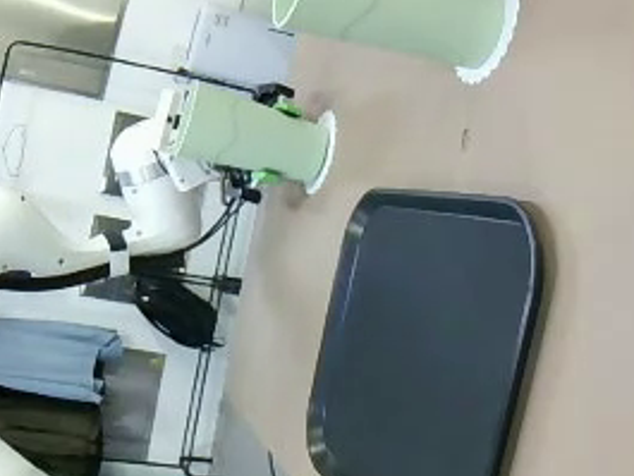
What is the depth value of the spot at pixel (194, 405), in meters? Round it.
4.5 metres
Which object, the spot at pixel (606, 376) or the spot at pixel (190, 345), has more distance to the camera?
the spot at pixel (190, 345)
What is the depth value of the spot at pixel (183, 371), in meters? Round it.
4.5 metres
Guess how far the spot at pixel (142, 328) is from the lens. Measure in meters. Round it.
4.4 metres
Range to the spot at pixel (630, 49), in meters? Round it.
0.5 metres
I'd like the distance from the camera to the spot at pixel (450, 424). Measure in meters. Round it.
0.6 metres
